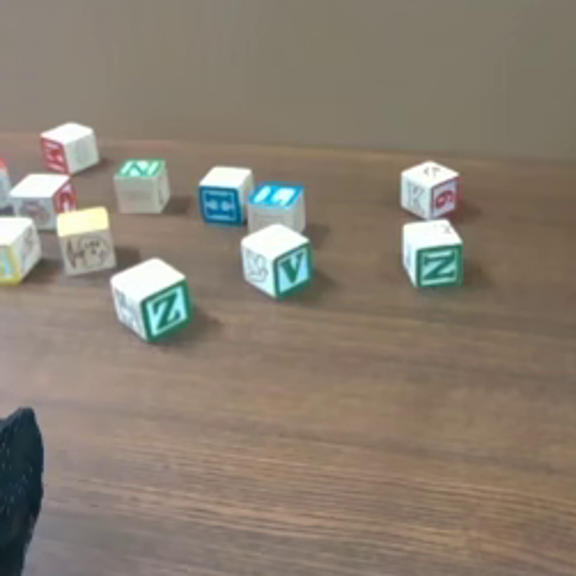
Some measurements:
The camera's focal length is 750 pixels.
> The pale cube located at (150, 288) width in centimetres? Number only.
4.2
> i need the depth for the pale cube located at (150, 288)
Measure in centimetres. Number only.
40.5
